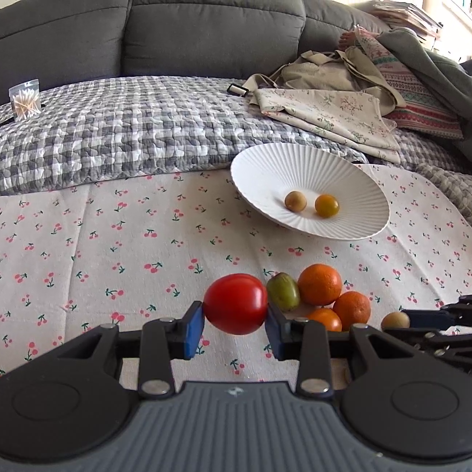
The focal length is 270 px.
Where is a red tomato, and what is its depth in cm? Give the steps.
Position in the image: (235, 300)
Opposite edges: (203, 304), (267, 304)
Size in the image = 267 - 203 = 64 px
True size ≈ 3.5 cm
Distance from the camera = focal length * true size / size in the image = 270 * 3.5 / 64 = 14.8 cm
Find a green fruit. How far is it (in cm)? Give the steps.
Position in the image: (281, 287)
Opposite edges: (271, 278), (298, 305)
Size in the image = sqrt((298 - 271)^2 + (305 - 278)^2) = 38 px
True size ≈ 3.5 cm
Distance from the camera = focal length * true size / size in the image = 270 * 3.5 / 38 = 24.9 cm
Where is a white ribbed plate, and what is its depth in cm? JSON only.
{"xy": [265, 173], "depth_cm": 36.7}
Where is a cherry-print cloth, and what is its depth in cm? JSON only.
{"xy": [57, 264], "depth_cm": 24.5}
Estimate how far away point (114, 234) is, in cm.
28.6
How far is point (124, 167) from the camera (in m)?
0.347
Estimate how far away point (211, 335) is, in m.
0.217
